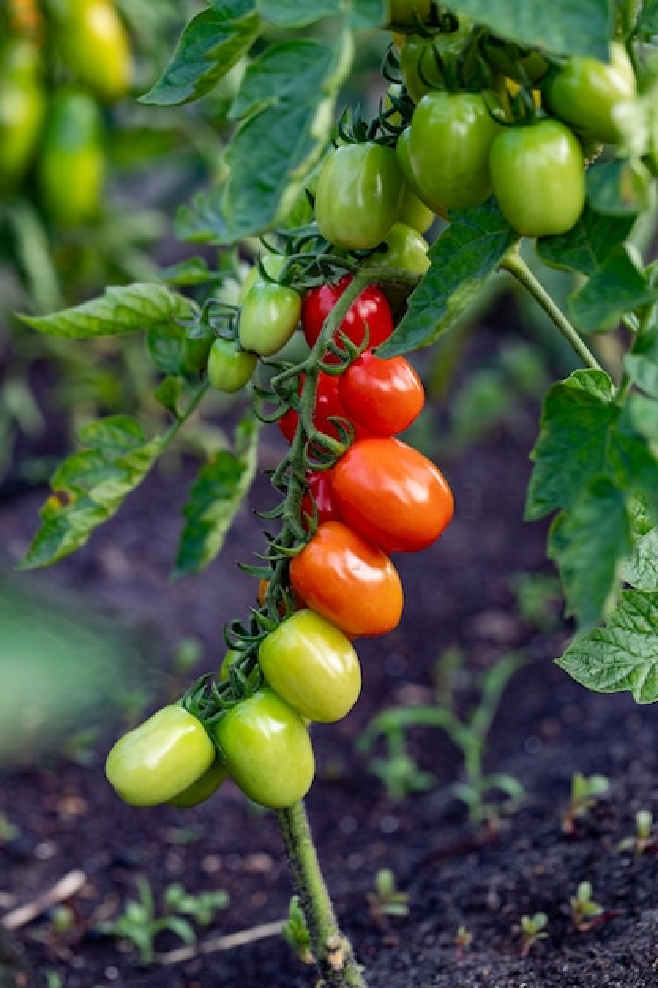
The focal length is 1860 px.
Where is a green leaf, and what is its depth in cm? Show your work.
Pixel: (281, 130)
Opposite edges: (237, 239), (316, 41)
Size in the image = sqrt((316 - 237)**2 + (239 - 41)**2) = 213 px
True size ~ 7.8 cm
Depth = focal length * true size / size in the image = 1860 * 7.8 / 213 = 68.1 cm
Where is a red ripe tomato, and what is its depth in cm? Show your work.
Pixel: (392, 494)
Opposite edges: (341, 456), (441, 532)
Size in the image = sqrt((441 - 341)**2 + (532 - 456)**2) = 126 px
True size ~ 5.2 cm
Depth = focal length * true size / size in the image = 1860 * 5.2 / 126 = 76.8 cm
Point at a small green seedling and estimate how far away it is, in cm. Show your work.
Pixel: (172, 919)
Opposite edges: (101, 931), (228, 897)
Size in the image = sqrt((228 - 101)**2 + (931 - 897)**2) = 131 px
True size ~ 7.5 cm
Depth = focal length * true size / size in the image = 1860 * 7.5 / 131 = 106.5 cm
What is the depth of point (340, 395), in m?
0.784
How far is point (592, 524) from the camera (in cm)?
68.8
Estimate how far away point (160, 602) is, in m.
1.554
